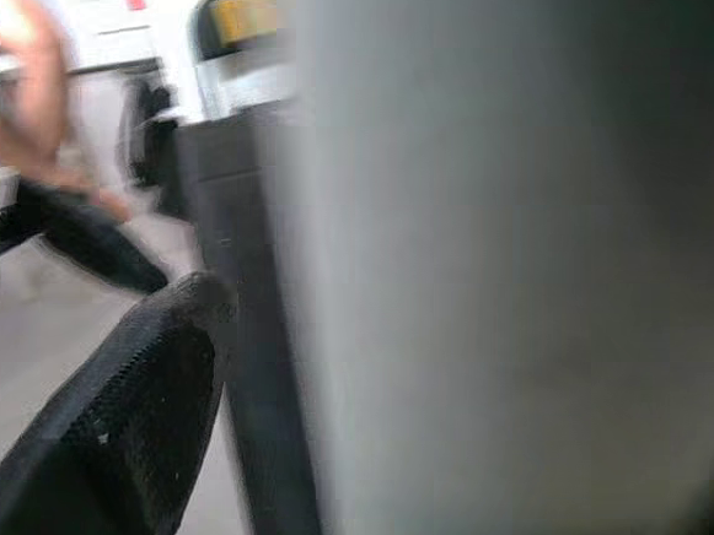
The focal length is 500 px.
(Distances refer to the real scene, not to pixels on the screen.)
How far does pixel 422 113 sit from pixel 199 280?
51 mm

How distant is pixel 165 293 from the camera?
0.280ft

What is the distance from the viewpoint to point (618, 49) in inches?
2.24

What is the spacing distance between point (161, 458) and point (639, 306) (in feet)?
0.224

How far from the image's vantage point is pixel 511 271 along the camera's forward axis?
71mm

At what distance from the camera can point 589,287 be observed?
7.0 centimetres

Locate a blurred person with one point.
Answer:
[44, 77]

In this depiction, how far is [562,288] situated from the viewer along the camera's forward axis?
0.070m

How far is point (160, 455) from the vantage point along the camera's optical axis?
6.6 centimetres

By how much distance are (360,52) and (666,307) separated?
0.178 ft

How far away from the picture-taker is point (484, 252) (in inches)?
2.78

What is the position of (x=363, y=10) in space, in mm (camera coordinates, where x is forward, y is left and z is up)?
(61, -1, 32)

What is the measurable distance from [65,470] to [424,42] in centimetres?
6.5

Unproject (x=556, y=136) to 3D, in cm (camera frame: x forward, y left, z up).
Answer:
(6.2, -2.5, 1.6)

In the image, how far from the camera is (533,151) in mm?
64
